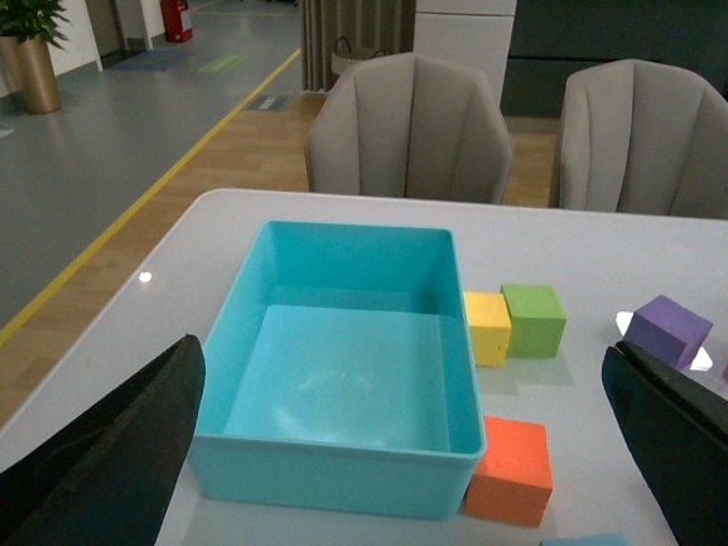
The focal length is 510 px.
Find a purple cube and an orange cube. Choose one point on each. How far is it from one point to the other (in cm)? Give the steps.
Purple cube: pixel (664, 328), depth ≈ 53.5 cm
Orange cube: pixel (510, 489), depth ≈ 39.9 cm
Gap in the image plane ≈ 23.4 cm
Depth gap = 53.5 − 39.9 = 13.6 cm
Straight-line distance = √(gap in the image plane² + depth gap²) = √(23.4² + 13.6²) = 27.1 cm
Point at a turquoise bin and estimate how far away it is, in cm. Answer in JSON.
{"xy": [338, 406], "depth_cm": 52.3}
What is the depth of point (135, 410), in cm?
7.6
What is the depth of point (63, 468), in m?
0.064
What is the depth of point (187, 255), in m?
0.775
